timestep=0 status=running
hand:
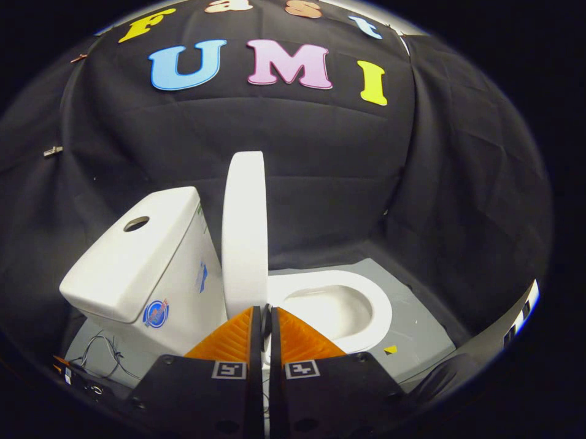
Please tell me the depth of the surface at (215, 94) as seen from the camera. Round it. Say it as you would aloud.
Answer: Fifty-eight centimetres
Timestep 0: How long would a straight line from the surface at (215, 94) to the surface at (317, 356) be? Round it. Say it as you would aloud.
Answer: Eighty-eight centimetres
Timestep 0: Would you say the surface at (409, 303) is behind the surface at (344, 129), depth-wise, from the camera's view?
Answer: Yes
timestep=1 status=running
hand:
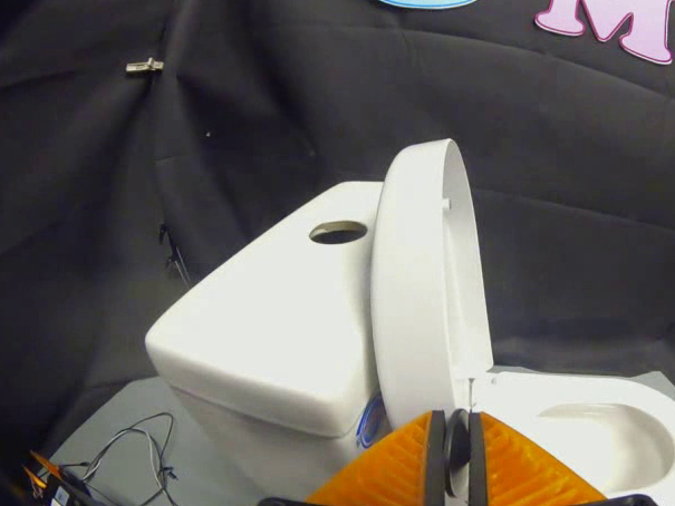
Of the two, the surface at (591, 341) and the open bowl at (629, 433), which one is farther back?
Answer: The surface at (591, 341)
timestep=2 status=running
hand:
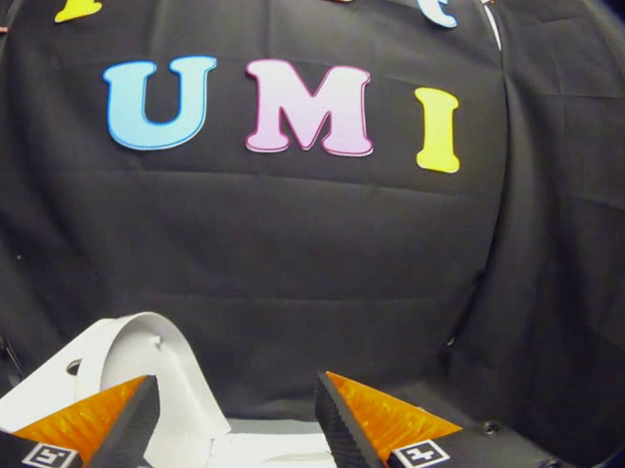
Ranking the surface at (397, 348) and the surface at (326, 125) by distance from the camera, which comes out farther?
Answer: The surface at (397, 348)
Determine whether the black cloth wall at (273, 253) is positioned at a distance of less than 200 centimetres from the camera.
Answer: Yes
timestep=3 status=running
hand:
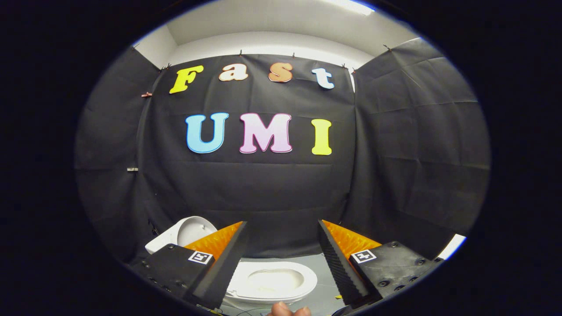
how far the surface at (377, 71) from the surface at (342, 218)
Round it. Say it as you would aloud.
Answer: One hundred fifty-nine centimetres
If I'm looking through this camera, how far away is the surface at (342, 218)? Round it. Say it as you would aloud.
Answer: One hundred fifteen centimetres
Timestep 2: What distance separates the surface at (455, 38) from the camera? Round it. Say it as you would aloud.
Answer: Eighty-eight centimetres
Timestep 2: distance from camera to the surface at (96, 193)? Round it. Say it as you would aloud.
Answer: Seventy-six centimetres
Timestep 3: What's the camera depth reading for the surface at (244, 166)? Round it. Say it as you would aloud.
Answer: Ninety-two centimetres
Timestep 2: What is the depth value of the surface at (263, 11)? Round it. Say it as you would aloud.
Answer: Seventy-six centimetres
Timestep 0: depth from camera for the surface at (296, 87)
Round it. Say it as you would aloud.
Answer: Sixty-five centimetres
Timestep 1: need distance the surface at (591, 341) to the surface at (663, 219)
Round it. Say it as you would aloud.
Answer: Fifty-eight centimetres
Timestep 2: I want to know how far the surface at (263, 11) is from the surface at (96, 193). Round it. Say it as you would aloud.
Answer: Eighty-four centimetres
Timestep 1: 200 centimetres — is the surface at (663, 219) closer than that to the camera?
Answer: Yes
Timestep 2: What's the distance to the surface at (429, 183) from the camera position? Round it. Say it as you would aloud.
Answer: Ninety-seven centimetres
